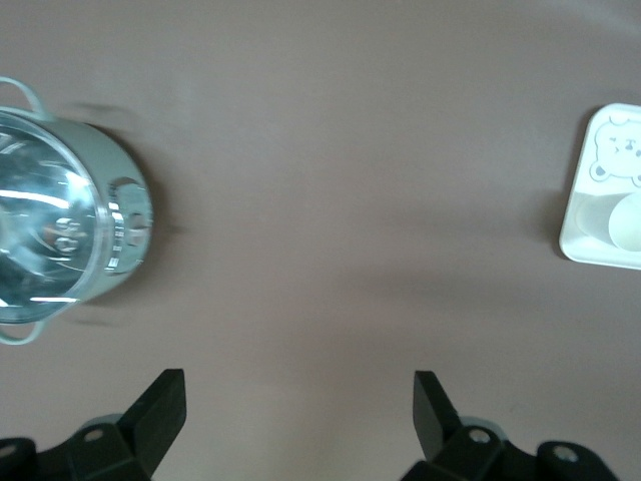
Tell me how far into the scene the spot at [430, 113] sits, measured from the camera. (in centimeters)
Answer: Approx. 53.5cm.
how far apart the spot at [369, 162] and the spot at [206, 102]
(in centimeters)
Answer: Approx. 24.0cm.
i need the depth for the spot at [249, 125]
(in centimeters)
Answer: Approx. 53.9cm.
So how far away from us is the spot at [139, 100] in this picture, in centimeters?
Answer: Approx. 53.3cm.
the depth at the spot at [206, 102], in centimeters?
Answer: Approx. 53.3cm.
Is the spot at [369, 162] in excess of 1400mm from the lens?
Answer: No.
